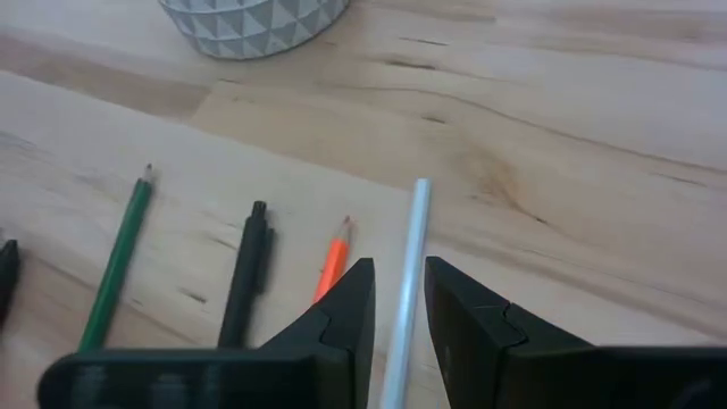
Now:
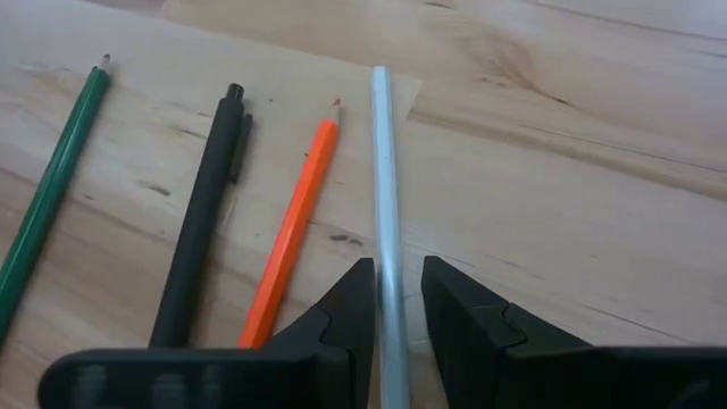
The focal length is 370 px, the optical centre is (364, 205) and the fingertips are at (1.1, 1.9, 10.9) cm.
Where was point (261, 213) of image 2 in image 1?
[283, 322]
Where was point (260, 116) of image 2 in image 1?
[281, 228]
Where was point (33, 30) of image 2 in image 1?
[86, 137]
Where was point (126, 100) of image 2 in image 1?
[166, 208]
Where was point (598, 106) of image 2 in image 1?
[572, 226]
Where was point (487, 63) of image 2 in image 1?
[476, 180]
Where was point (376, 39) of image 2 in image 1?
[382, 155]
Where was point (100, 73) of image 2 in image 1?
[145, 184]
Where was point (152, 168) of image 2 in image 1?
[190, 276]
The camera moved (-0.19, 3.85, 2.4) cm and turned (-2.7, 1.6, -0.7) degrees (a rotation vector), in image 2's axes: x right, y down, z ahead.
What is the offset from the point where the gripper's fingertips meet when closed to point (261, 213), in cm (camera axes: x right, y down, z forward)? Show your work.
In image 1: (283, 322)
Lens distortion: small
Without the rotation = (283, 322) rotated by (2.7, -1.6, 0.7) degrees = (272, 303)
Shift in y = 303 − 213 = 90 px
Pixels from centre = 303 − 205 = 98 px
Depth = (focal length × move down − pixels from centre × move ahead) / shift = (370 × 3.85 − 98 × 2.4) / 90 = (1424.5 − 235.2) / 90 = 1189.3 / 90 = 13.2 cm
Right of the camera = (x − centre x) × depth / focal length = (261 − 364) × 13.2 / 370 = -3.7 cm
Down from the camera = (y − centre y) × depth / focal length = (213 − 205) × 13.2 / 370 = 0.3 cm
From the fingertips = (right, down, depth) − fingertips = (-3.7, 0.3, 13.2) − (1.1, 1.9, 10.9) = (-4.8, -1.6, 2.3) cm
Between the fingers? no
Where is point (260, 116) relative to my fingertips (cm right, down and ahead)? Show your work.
In image 1: (281, 228)
Lens distortion: small
Without the rotation = (281, 228) rotated by (2.7, -1.6, 0.7) degrees = (270, 210)
Shift in y = 210 − 116 = 94 px
Pixels from centre = 210 − 205 = 5 px
Depth = (focal length × move down − pixels from centre × move ahead) / shift = (370 × 3.85 − 5 × 2.4) / 94 = (1424.5 − 12) / 94 = 1412.5 / 94 = 15.0 cm
Right of the camera = (x − centre x) × depth / focal length = (260 − 364) × 15.0 / 370 = -4.2 cm
Down from the camera = (y − centre y) × depth / focal length = (116 − 205) × 15.0 / 370 = -3.6 cm
From the fingertips = (right, down, depth) − fingertips = (-4.2, -3.6, 15.0) − (1.1, 1.9, 10.9) = (-5.3, -5.5, 4.1) cm
Between the fingers? no
